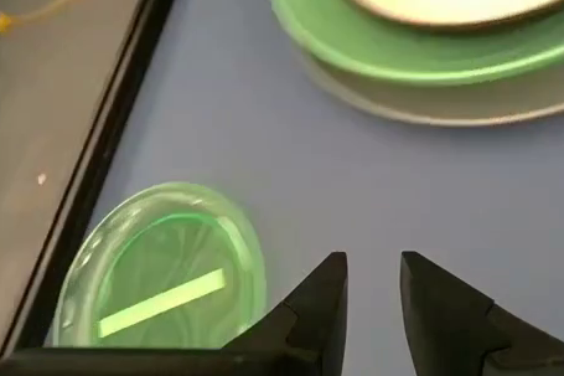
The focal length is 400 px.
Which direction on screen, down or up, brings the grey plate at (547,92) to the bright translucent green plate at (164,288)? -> down
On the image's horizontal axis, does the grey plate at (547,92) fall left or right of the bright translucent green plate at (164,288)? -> right
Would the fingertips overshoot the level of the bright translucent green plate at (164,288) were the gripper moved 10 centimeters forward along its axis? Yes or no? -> No.
